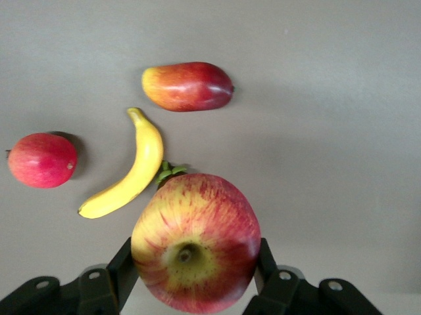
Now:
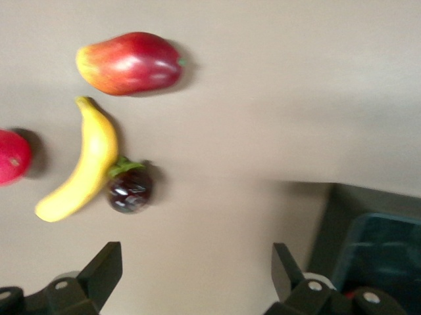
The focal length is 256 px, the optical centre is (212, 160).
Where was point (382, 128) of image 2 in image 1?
[364, 144]
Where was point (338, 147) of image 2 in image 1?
[335, 156]
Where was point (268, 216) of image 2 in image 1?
[280, 208]
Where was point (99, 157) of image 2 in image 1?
[151, 163]
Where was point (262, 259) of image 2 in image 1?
[271, 241]
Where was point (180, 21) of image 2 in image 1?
[228, 52]
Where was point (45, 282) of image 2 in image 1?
[71, 275]
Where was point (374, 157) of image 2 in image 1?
[357, 164]
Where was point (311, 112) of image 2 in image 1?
[319, 130]
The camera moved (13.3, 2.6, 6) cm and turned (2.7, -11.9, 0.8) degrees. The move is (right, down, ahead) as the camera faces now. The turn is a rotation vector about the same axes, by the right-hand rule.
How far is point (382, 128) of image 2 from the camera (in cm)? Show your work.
Match in image 1: (364, 144)
Lens distortion: small
Without the rotation = (364, 144) rotated by (-2.7, 11.9, -0.8) degrees = (447, 152)
Disparity in x = 447 - 382 = 65 px
Pixels from centre = 447 - 212 = 235 px
Depth = (focal length * move right - pixels from centre * move ahead) / disparity = (256 * 13.3 - 235 * 6) / 65 = (3404.8 - 1410) / 65 = 1994.8 / 65 = 30.7 cm
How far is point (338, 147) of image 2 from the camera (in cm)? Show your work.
Match in image 1: (335, 156)
Lens distortion: small
Without the rotation = (335, 156) rotated by (-2.7, 11.9, -0.8) degrees = (409, 166)
Disparity in x = 409 - 338 = 71 px
Pixels from centre = 409 - 212 = 197 px
Depth = (focal length * move right - pixels from centre * move ahead) / disparity = (256 * 13.3 - 197 * 6) / 71 = (3404.8 - 1182) / 71 = 2222.8 / 71 = 31.3 cm
